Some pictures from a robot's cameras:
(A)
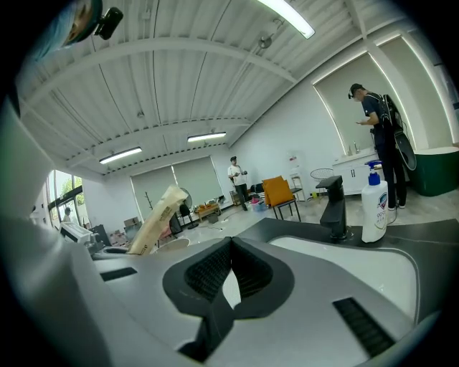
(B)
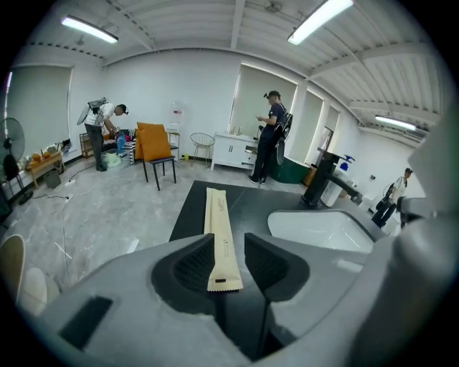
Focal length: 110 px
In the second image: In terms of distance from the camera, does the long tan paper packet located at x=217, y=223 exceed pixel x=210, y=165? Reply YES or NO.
NO.
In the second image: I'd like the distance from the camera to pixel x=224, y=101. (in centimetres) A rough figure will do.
~213 centimetres.
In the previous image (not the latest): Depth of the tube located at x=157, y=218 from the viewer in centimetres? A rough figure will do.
~20 centimetres.
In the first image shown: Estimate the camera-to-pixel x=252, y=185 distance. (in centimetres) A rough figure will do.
~437 centimetres.
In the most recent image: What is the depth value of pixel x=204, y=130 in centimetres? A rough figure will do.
~237 centimetres.
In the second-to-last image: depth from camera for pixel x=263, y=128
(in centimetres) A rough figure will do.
~317 centimetres.
